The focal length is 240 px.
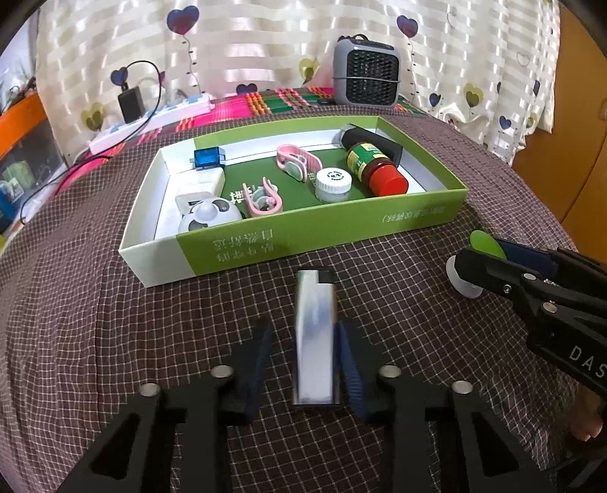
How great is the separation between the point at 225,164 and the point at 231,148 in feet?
0.057

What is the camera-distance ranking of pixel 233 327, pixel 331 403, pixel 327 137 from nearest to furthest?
pixel 331 403
pixel 233 327
pixel 327 137

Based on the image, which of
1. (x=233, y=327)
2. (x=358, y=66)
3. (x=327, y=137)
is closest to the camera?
(x=233, y=327)

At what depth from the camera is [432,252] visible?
157 millimetres

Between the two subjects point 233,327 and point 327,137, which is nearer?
point 233,327

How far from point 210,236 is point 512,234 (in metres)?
0.249

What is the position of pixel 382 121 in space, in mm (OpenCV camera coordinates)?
(87, -140, 235)

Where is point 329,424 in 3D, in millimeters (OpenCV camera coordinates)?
(12, 80, 89)

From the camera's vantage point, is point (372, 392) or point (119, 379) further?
point (119, 379)

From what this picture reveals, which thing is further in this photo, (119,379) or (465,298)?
(465,298)

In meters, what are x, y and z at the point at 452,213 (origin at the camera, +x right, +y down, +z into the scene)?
(0.117, -0.028, 0.166)

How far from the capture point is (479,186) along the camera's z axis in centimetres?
22.5

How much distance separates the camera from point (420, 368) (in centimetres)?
10.6

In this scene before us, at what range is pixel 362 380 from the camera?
7.2 centimetres

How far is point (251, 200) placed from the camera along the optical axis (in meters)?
0.164

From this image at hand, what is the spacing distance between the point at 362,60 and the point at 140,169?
350 mm

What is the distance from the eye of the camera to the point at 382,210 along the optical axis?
14.1cm

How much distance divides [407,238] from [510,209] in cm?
16.6

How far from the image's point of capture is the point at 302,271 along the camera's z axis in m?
0.128

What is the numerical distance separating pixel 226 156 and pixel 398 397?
0.792 ft

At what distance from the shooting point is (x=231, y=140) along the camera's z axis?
8.60 inches

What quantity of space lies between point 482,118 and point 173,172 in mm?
790

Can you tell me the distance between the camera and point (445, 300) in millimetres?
132
